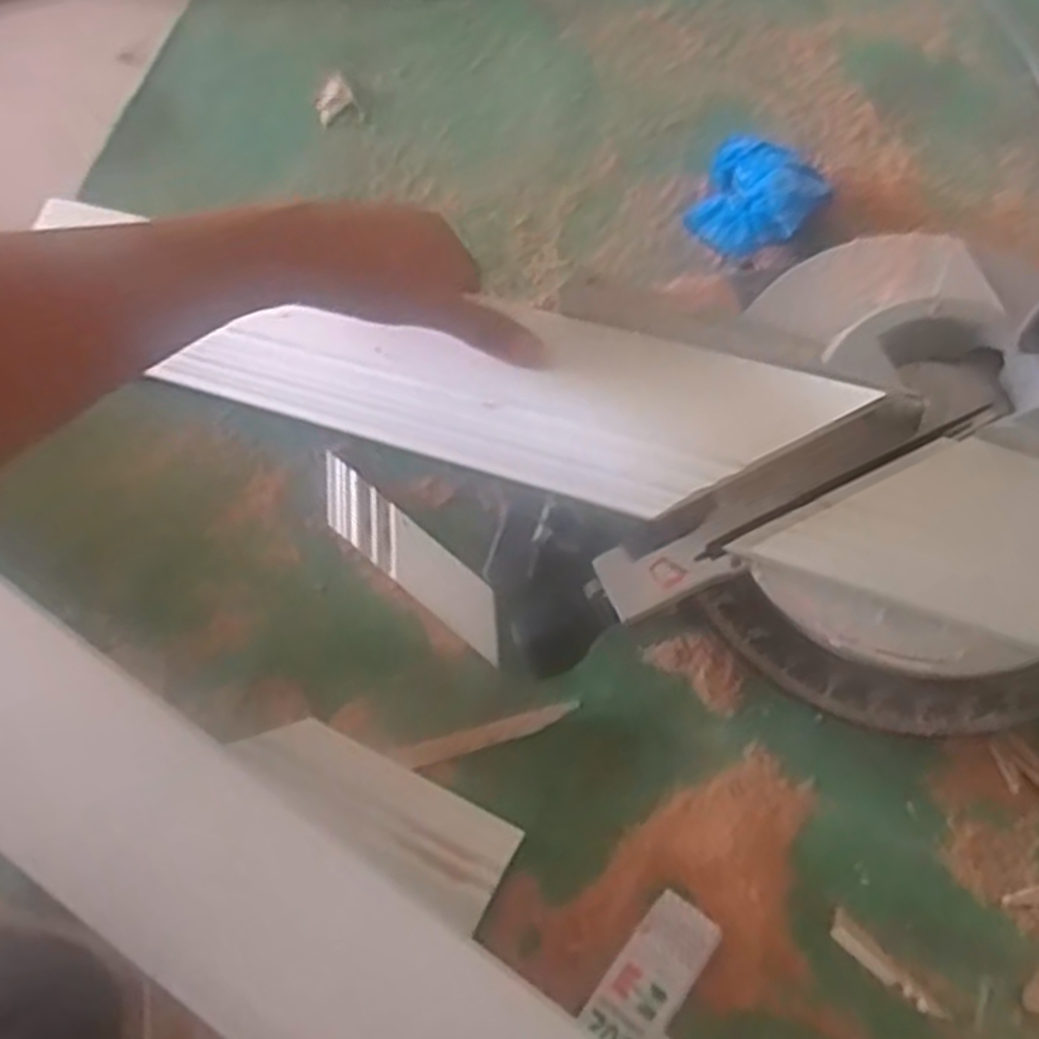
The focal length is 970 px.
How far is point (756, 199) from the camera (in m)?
0.622
